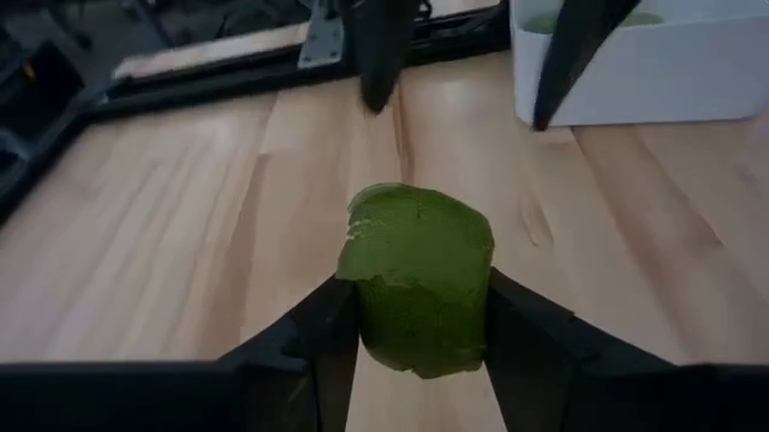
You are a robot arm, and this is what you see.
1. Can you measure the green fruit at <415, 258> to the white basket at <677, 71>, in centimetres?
Just about 28.4 cm.
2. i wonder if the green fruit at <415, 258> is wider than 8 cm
no
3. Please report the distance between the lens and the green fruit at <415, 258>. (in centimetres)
It's roughly 9.4 cm from the lens.
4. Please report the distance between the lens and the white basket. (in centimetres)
Its depth is about 26.8 cm.
